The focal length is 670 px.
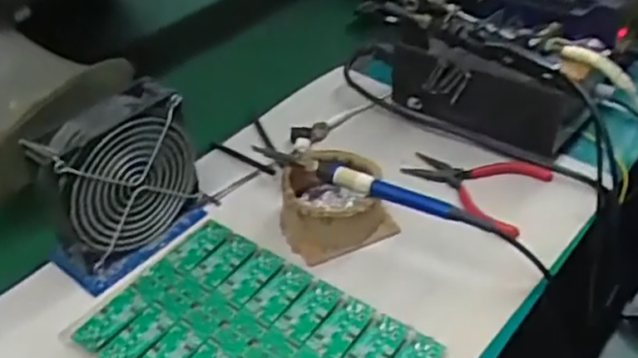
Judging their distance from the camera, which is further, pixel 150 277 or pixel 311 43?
pixel 311 43

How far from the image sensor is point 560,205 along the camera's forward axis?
59.0 cm

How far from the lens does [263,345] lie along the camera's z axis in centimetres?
47.3

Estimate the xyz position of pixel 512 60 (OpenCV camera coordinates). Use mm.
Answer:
(171, -105, 588)

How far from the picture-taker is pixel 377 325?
1.577 feet

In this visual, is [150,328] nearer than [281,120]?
Yes

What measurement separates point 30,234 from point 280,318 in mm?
224

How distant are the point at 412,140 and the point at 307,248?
0.566 feet

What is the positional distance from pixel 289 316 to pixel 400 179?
187 mm

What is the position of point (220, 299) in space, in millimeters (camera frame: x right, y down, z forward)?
(-75, 92, 506)

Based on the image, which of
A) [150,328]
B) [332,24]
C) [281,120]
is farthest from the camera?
[332,24]

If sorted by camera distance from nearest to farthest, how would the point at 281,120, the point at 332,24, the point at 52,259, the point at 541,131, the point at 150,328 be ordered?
the point at 150,328
the point at 52,259
the point at 541,131
the point at 281,120
the point at 332,24

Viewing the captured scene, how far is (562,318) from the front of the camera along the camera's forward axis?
0.819 meters

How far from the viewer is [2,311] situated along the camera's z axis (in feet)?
1.674

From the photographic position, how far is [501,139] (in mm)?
641

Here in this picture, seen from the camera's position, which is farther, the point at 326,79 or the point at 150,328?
the point at 326,79

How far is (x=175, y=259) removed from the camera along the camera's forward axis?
0.538 meters

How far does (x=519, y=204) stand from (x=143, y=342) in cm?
33.9

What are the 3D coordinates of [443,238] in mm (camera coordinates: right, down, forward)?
(103, 49, 551)

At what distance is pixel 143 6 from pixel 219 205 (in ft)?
2.076

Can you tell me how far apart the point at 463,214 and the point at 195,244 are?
21.7 centimetres

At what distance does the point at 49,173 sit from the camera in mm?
466

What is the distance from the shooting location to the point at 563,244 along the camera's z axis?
0.573 metres
